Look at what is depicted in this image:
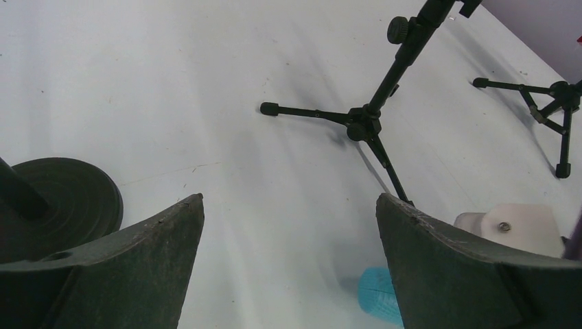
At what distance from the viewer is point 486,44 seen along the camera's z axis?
60.2cm

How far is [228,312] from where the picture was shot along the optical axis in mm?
234

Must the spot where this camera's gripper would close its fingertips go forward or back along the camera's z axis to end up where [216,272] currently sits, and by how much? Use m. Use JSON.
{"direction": "forward", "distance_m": 0.099}

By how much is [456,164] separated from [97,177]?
408 millimetres

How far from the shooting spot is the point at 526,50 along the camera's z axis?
62.9 cm

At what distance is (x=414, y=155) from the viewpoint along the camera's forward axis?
378 millimetres

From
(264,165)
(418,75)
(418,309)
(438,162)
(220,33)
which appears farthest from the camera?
(418,75)

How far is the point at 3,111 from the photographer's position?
283mm

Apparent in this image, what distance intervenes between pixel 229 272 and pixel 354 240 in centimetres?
12.4

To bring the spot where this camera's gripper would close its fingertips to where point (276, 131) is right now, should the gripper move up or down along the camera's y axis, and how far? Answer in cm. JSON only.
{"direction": "up", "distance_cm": 5.8}

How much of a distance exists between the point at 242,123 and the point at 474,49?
511mm

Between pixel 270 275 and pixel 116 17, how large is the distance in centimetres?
39.1

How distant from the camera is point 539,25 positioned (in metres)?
0.67

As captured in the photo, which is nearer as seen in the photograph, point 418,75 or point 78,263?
point 78,263

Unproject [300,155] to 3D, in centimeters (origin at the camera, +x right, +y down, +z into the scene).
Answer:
(0.8, -1.1, 33.7)

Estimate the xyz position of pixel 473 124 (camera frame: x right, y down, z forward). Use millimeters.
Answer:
(272, -61, 443)

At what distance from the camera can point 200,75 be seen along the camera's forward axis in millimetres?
369

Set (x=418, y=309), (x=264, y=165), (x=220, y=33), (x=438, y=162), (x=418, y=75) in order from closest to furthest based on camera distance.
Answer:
(x=418, y=309) < (x=264, y=165) < (x=438, y=162) < (x=220, y=33) < (x=418, y=75)

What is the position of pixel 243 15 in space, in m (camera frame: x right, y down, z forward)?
(-0.078, -0.235, 0.462)

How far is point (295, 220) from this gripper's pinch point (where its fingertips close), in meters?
0.15

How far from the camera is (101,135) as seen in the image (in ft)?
0.96

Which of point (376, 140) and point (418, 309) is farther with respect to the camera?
point (376, 140)

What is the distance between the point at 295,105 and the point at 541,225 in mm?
285

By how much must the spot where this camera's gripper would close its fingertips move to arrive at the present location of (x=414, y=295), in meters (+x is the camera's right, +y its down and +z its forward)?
(0.045, 0.027, -0.045)

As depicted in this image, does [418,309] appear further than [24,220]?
No

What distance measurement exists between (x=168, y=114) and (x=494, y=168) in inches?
16.70

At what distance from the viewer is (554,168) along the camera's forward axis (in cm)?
43.1
